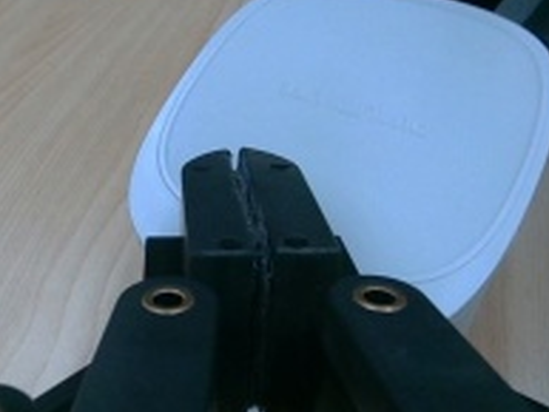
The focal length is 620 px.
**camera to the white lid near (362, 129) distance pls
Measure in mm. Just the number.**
135

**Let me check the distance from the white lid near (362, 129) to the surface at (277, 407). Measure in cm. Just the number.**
6.7

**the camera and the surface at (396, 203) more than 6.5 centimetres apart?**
Yes

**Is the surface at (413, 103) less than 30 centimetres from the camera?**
Yes

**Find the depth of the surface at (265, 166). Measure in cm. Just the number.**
11.7

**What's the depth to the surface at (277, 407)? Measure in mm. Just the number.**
89

